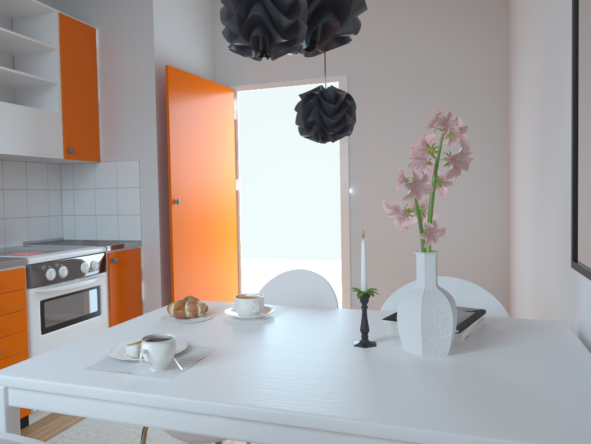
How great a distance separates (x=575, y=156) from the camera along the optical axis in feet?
4.65

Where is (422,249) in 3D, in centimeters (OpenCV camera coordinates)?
(34, 8, 122)

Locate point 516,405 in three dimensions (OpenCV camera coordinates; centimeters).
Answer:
(42, 34, 91)

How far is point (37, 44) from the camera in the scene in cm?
310

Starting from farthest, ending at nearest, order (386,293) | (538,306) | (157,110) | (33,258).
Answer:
1. (386,293)
2. (157,110)
3. (33,258)
4. (538,306)

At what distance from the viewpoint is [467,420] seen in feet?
2.80

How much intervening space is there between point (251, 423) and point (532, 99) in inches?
80.2

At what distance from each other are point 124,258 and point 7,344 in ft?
3.21

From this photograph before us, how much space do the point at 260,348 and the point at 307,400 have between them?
35cm

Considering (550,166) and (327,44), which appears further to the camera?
(550,166)

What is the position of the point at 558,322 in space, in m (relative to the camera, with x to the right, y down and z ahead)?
(0.80, 0.31, 1.48)

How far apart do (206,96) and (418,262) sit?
114 inches

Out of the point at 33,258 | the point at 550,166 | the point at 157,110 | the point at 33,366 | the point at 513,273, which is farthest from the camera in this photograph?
the point at 157,110

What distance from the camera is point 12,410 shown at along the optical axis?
3.74ft

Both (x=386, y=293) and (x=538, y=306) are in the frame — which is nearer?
(x=538, y=306)

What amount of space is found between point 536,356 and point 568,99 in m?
0.84

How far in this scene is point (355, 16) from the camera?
4.06 ft

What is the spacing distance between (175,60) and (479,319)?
9.66 ft

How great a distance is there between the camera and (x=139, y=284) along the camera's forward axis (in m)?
3.49

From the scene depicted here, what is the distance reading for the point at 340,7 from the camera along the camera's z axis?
119cm

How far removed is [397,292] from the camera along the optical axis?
5.76 feet

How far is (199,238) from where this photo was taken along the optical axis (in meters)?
3.71
